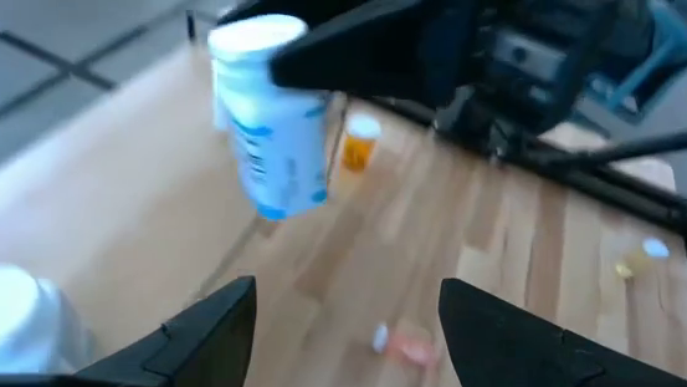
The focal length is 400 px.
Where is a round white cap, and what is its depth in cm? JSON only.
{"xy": [246, 39], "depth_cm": 14.9}
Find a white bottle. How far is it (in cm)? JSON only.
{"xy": [276, 116], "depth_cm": 15.8}
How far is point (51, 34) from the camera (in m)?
1.970
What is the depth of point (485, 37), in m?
0.158
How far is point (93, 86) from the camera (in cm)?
179.7
